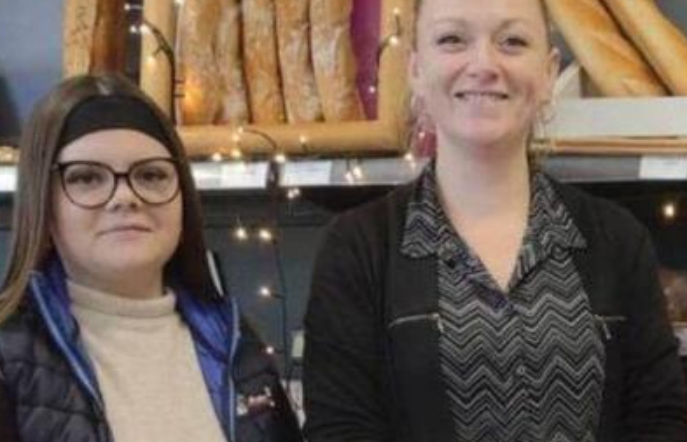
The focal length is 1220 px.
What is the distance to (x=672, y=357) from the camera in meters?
1.47

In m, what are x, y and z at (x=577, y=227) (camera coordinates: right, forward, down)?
(0.29, 1.48, 0.01)

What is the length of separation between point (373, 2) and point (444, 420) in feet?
3.51

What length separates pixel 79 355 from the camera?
1.34 m

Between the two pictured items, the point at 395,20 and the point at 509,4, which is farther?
the point at 395,20

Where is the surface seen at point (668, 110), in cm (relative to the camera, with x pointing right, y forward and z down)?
(53, 198, -18)

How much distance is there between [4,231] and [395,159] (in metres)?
1.13

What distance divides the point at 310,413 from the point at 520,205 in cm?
36

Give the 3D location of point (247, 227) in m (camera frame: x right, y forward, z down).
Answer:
(-0.21, 2.67, 0.02)

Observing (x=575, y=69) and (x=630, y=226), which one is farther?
(x=575, y=69)

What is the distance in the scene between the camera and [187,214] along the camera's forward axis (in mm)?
1473

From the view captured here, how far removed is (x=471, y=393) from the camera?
1.40 metres

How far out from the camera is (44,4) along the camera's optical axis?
2801mm

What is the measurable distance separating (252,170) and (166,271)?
0.66m

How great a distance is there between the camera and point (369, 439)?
55.5 inches

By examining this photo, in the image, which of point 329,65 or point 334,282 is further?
point 329,65

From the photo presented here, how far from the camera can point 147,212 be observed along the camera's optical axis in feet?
4.57

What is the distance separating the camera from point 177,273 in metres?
1.50

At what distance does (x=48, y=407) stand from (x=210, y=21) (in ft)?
3.73

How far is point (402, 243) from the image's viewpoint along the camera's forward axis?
57.8 inches

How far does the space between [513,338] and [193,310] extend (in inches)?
15.0
